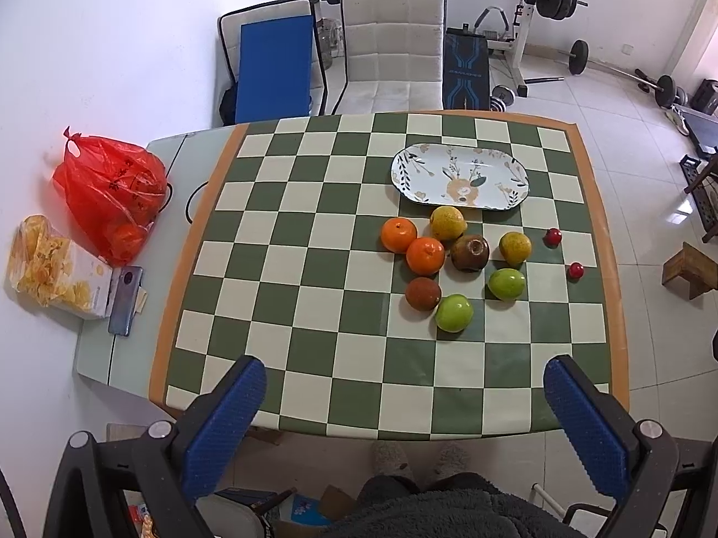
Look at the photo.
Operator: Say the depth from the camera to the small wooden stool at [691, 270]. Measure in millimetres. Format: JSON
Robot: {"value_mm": 1154}
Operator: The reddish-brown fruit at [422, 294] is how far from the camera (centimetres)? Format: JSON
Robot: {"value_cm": 52.6}
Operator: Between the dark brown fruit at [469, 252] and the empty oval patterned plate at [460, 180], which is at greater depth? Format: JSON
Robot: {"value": "empty oval patterned plate"}
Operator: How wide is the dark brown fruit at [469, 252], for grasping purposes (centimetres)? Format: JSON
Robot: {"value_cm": 6.7}
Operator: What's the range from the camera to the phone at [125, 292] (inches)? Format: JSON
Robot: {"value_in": 21.9}
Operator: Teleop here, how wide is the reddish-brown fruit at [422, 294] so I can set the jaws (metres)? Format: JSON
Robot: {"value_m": 0.056}
